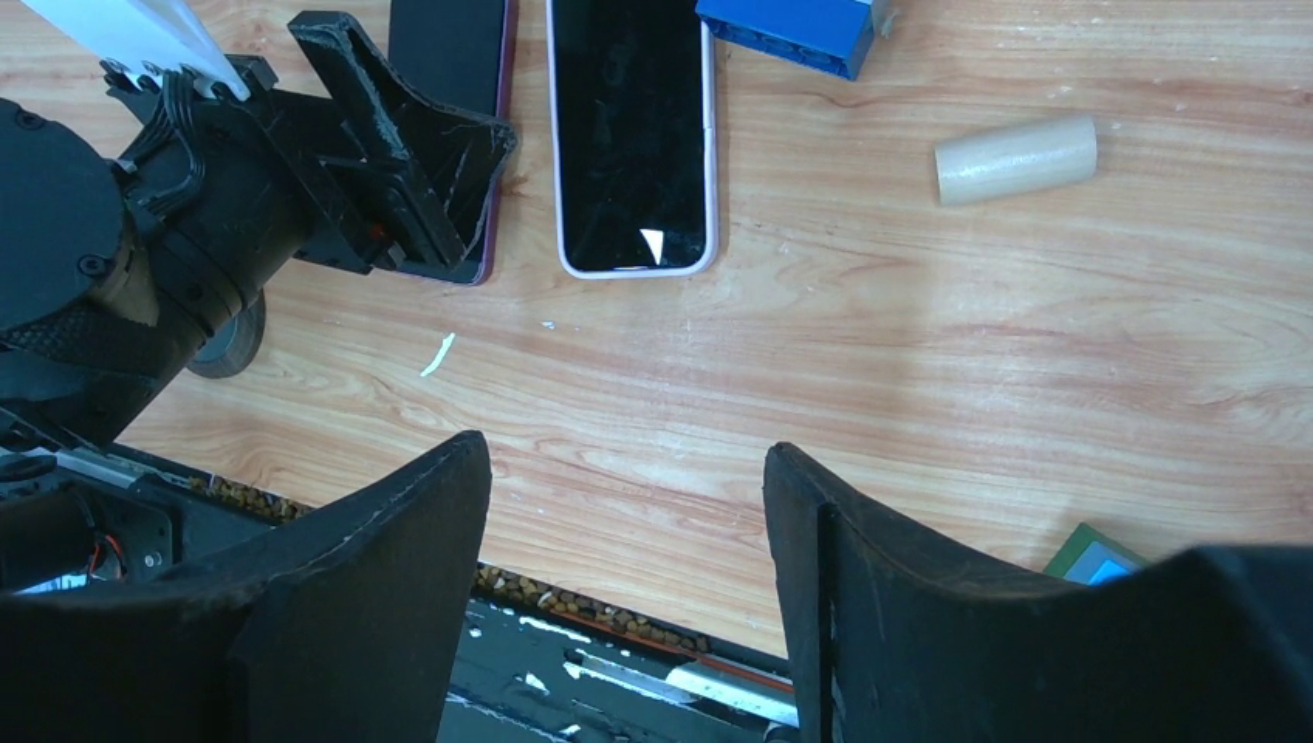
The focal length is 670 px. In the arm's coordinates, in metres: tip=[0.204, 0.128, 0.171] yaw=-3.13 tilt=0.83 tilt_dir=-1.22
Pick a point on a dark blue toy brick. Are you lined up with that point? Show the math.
Dark blue toy brick: pixel (818, 31)
Going straight down, the gripper lands at: (763, 372)
Offset right in the picture ~ 0.027 m
Offset up in the picture ~ 0.131 m
Picture right, in the arm's axes = (cos(yaw), sin(yaw)) = (cos(-3.13), sin(-3.13)) = (-1.000, -0.012)
Picture up, in the arm's axes = (-sin(yaw), cos(yaw)) = (0.012, -1.000)
Move = offset right * picture right + offset up * picture up = 0.027 * (-1.000, -0.012) + 0.131 * (0.012, -1.000) = (-0.025, -0.131) m
Goal = tip + move = (0.204, 0.128) + (-0.025, -0.131) = (0.179, -0.003) m
Distance to move = sqrt((-0.025)**2 + (-0.131)**2) = 0.133 m
Lined up (within 0.02 m)? 0.133 >= 0.02, so no
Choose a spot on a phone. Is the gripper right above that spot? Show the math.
Phone: pixel (630, 62)
Going straight down, the gripper lands at: (763, 372)
Offset right in the picture ~ -0.055 m
Offset up in the picture ~ 0.137 m
Picture right, in the arm's axes = (cos(yaw), sin(yaw)) = (cos(-3.13), sin(-3.13)) = (-1.000, -0.012)
Picture up, in the arm's axes = (-sin(yaw), cos(yaw)) = (0.012, -1.000)
Move = offset right * picture right + offset up * picture up = -0.055 * (-1.000, -0.012) + 0.137 * (0.012, -1.000) = (0.057, -0.136) m
Goal = tip + move = (0.204, 0.128) + (0.057, -0.136) = (0.261, -0.008) m
Distance to move = sqrt(0.057**2 + (-0.136)**2) = 0.147 m
Lined up (within 0.02 m)? 0.147 >= 0.02, so no
